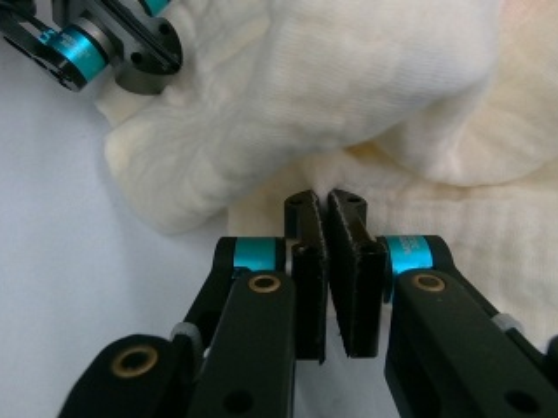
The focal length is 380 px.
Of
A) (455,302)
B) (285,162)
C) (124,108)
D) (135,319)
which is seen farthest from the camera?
(124,108)

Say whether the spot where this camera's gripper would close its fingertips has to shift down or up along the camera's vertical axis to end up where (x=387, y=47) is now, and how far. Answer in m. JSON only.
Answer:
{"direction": "up", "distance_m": 0.039}

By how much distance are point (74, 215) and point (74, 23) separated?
0.198 ft

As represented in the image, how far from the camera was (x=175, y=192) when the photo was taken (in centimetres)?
9.9

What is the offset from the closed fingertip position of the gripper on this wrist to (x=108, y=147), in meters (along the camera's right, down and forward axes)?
(-0.064, -0.026, 0.008)

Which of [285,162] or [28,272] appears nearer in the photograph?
[285,162]

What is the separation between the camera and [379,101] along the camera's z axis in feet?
0.263

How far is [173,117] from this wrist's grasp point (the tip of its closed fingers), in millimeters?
55

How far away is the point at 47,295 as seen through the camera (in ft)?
0.386

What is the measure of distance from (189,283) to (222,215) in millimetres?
25

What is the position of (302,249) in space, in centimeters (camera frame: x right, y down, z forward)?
(0.5, 0.8, 7.7)

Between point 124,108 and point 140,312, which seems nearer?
point 140,312

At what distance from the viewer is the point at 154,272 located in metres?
0.116

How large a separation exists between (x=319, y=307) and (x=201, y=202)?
0.040 metres

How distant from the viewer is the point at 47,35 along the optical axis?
112 mm

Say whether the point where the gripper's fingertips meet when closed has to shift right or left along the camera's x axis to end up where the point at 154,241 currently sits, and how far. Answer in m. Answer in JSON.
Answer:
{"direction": "left", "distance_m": 0.049}

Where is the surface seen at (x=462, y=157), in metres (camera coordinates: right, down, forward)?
(0.051, -0.014, 0.104)

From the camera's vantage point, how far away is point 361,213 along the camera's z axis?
93mm

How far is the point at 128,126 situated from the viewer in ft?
0.393

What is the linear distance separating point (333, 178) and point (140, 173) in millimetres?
56

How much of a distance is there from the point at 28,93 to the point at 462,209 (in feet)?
0.549

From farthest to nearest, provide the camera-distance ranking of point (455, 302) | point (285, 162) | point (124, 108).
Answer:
point (124, 108), point (285, 162), point (455, 302)

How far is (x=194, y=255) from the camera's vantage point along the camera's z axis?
10.9 centimetres

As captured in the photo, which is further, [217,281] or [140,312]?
[140,312]

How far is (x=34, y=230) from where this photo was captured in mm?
128

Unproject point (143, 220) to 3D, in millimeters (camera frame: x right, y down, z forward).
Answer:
(-43, 4, 122)
